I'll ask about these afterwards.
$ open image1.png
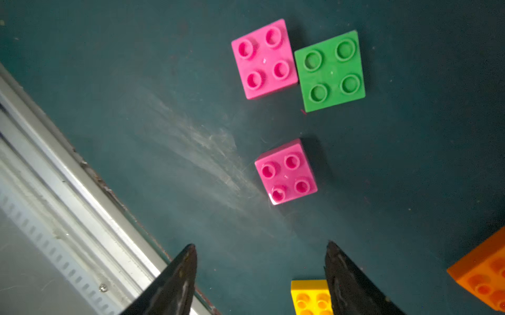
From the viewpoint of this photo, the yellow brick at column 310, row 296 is 145 mm away.
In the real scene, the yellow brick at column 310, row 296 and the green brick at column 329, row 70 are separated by 160 mm, point to point.
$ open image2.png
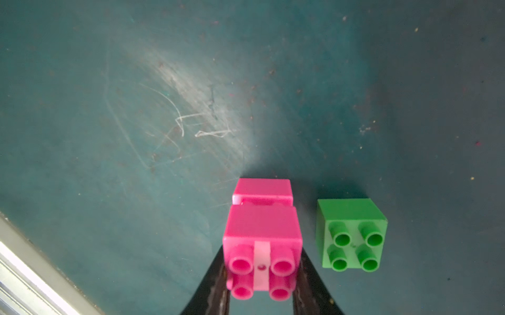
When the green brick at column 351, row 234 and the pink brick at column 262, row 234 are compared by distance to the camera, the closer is the pink brick.
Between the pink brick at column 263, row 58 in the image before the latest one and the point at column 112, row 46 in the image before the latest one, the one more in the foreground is the pink brick at column 263, row 58 in the image before the latest one.
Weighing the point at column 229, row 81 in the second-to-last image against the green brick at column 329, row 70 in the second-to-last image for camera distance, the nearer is the green brick at column 329, row 70 in the second-to-last image.
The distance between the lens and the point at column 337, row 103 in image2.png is 97 mm.
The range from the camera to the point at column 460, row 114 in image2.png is 95 mm.
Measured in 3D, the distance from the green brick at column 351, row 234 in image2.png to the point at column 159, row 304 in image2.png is 169 mm.
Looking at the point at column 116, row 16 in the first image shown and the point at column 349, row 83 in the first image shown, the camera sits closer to the point at column 349, row 83 in the first image shown.
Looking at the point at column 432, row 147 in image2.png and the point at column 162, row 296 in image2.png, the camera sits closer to the point at column 432, row 147 in image2.png.
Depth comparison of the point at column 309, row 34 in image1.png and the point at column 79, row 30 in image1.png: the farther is the point at column 79, row 30 in image1.png.
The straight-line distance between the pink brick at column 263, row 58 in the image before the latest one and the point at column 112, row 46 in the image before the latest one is 127 mm.
